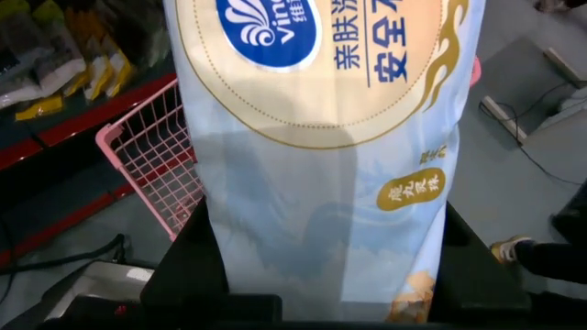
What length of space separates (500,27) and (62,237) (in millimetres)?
2442

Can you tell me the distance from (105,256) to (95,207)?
0.581 feet

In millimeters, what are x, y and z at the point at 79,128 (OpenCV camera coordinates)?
(-539, -100, 777)

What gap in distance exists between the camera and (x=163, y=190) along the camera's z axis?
1195mm

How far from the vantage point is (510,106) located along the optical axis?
1599 millimetres

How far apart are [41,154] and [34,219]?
42.1 centimetres

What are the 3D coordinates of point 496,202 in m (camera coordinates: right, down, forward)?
(0.973, 0.161, 1.453)

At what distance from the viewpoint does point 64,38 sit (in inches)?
29.02

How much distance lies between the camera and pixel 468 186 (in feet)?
4.754

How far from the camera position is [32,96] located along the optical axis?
0.723m

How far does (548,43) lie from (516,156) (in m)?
0.851

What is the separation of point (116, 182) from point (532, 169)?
188.7 centimetres

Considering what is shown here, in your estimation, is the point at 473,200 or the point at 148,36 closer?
the point at 148,36

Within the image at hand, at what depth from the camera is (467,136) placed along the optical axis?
1512 mm

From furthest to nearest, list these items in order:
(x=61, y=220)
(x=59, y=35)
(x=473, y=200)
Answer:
1. (x=473, y=200)
2. (x=61, y=220)
3. (x=59, y=35)

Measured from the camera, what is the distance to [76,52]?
0.728m

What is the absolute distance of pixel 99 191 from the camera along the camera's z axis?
1.100m

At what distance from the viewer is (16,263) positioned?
41.13 inches

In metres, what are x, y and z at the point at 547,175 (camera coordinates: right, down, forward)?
(1.278, 0.036, 1.533)

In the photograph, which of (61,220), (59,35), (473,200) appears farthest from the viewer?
(473,200)

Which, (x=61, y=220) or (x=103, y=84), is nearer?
(x=103, y=84)

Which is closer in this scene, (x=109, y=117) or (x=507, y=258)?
(x=109, y=117)

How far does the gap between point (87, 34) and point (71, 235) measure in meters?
0.732
